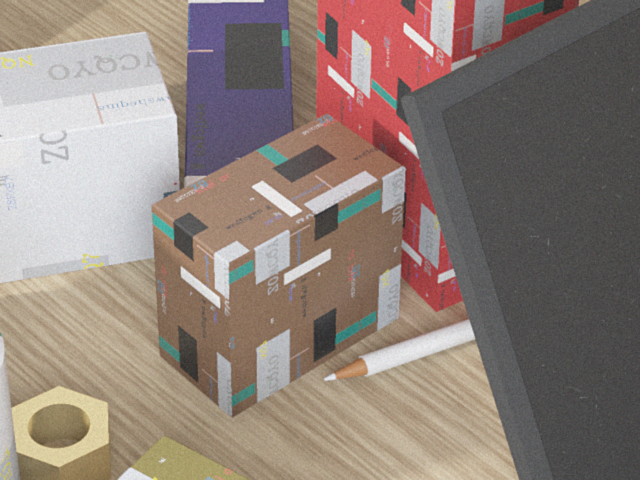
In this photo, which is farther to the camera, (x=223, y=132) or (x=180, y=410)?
(x=223, y=132)

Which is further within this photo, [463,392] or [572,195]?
[463,392]

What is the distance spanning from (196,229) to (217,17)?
0.705ft

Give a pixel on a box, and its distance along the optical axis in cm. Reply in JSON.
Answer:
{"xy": [278, 262], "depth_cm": 82.5}

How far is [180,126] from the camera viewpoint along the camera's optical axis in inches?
39.66

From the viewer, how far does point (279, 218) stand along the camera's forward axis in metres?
0.825

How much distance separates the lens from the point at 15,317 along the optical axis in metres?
0.904

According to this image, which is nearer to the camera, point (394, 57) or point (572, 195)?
point (572, 195)

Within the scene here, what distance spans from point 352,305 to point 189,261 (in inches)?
3.28

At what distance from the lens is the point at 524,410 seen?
0.751 m

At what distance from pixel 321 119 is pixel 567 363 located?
0.173 metres

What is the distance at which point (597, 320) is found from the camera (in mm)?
767

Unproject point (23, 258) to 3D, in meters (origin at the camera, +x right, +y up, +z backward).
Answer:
(-0.129, -0.008, -0.914)

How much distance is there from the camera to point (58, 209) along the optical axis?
90.2 cm

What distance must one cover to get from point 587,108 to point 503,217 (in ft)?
0.177

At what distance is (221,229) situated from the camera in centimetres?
82.0

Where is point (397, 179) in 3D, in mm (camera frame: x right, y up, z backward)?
(31, 25, -851)

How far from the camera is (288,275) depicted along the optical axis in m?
0.834
